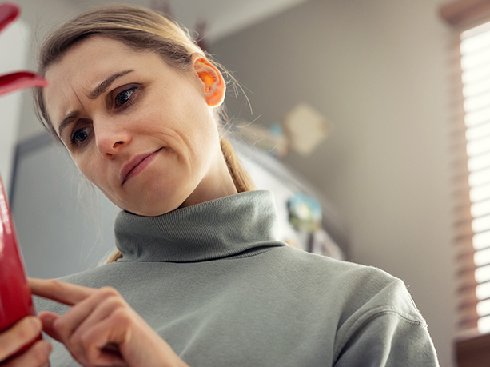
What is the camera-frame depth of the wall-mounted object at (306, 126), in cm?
277.1
